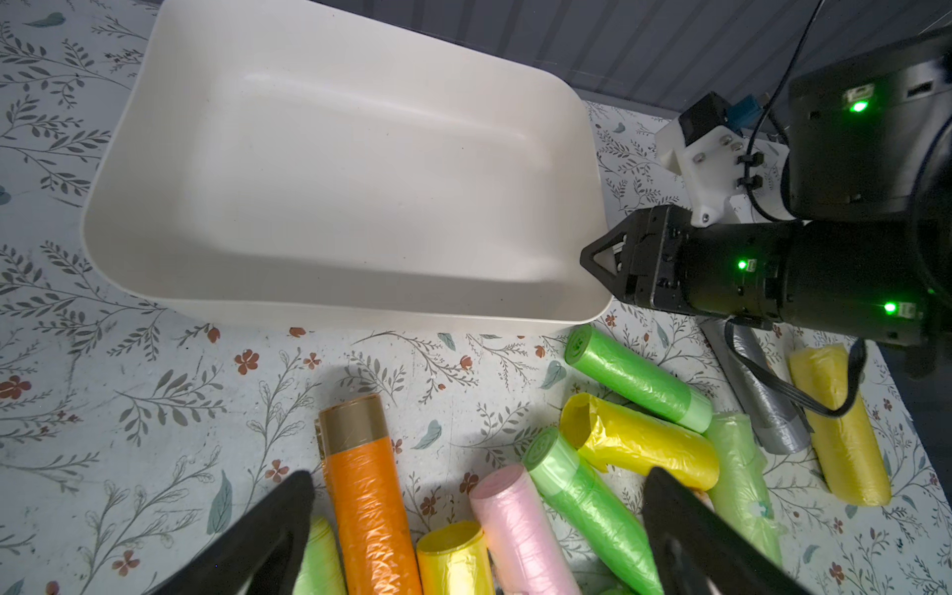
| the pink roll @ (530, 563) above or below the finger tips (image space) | Below. |
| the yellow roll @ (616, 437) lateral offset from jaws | Right: 11.6 centimetres. |
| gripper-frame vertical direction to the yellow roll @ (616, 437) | Down. |
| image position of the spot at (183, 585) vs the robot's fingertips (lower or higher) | Lower. |
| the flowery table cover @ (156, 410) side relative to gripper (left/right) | Left. |
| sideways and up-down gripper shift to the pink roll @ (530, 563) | Right: 3.8 centimetres / down: 16.5 centimetres. |
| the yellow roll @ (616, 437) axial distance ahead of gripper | 13.4 centimetres. |
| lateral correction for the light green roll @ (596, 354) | Right. |
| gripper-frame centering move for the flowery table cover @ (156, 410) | Left: 21.9 centimetres / down: 8.0 centimetres. |
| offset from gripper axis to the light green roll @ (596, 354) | Right: 11.1 centimetres / down: 9.3 centimetres. |
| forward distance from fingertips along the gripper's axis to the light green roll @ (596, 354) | 18.8 centimetres. |
